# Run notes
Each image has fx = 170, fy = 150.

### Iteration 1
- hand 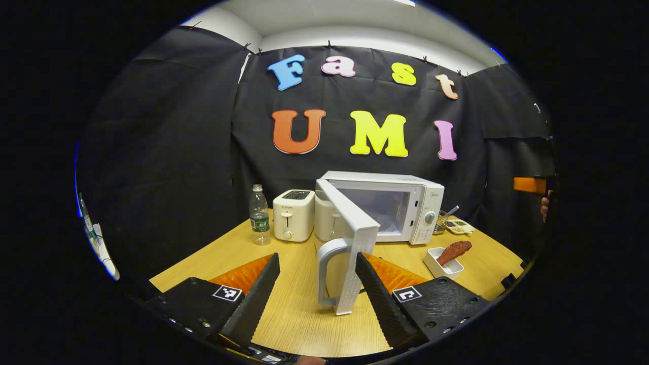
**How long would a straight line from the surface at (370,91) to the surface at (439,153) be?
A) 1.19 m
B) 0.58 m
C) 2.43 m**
B)

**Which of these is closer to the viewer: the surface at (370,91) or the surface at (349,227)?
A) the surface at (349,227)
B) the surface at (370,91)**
A)

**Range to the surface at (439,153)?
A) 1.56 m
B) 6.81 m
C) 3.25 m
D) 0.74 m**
D)


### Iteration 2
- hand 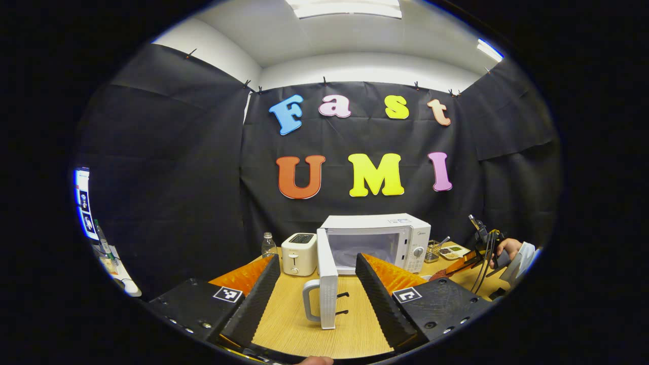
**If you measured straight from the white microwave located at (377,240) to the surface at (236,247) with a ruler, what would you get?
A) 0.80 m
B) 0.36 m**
A)


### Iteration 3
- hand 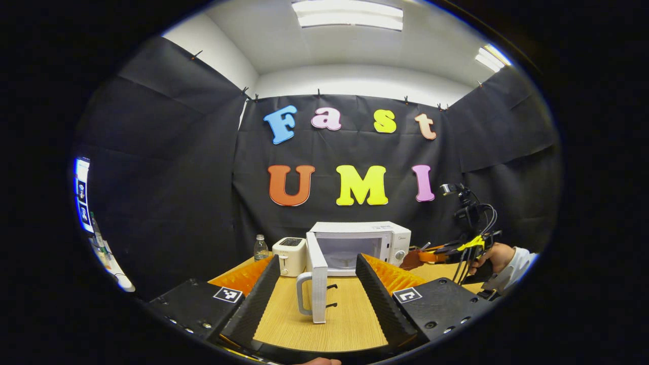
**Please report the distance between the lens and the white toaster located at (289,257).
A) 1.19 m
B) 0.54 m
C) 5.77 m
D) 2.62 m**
B)


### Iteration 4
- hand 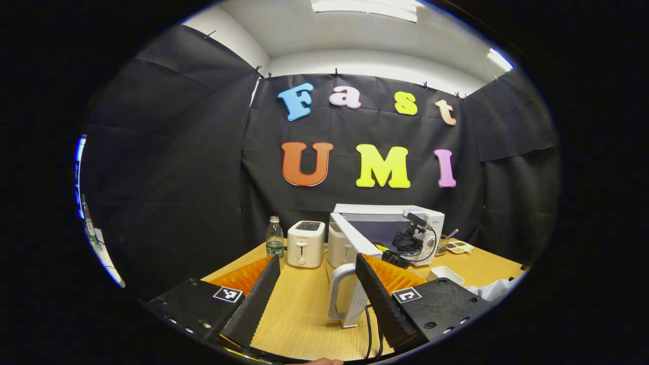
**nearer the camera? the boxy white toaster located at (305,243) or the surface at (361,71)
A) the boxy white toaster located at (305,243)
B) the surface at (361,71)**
A)


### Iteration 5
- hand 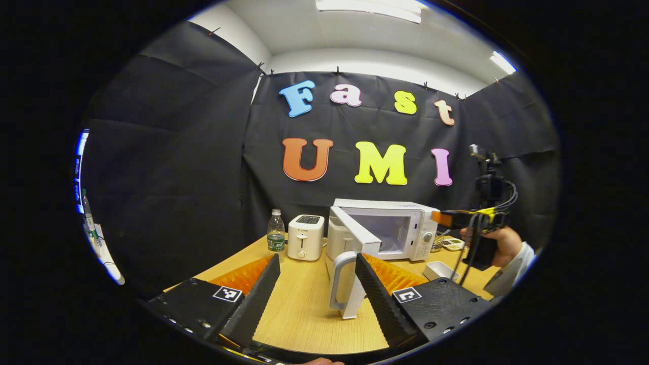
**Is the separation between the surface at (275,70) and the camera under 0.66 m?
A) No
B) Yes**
A)

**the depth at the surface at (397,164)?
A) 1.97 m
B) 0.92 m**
B)

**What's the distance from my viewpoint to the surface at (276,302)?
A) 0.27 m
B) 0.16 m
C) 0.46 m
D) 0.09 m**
A)


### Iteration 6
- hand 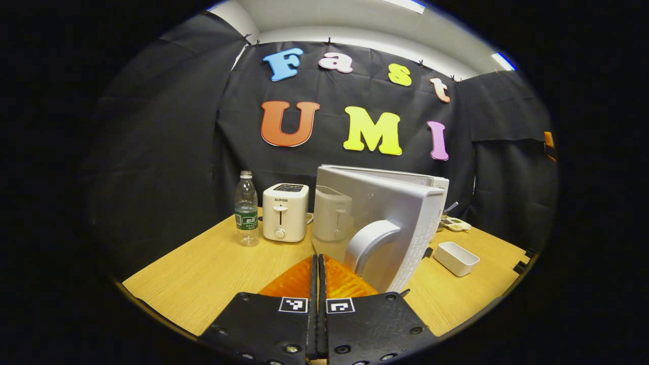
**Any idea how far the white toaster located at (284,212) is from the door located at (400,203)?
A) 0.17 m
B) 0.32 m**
B)

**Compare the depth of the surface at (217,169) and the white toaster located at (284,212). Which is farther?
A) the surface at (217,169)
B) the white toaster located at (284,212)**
A)

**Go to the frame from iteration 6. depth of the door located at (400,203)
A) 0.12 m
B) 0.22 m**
A)

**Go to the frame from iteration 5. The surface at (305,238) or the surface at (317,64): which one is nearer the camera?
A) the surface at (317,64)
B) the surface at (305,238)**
B)

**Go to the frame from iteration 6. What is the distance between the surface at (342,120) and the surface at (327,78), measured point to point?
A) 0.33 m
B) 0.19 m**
A)

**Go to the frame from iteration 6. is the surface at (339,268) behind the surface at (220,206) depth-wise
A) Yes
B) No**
B)

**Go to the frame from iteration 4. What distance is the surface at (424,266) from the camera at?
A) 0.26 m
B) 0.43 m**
B)

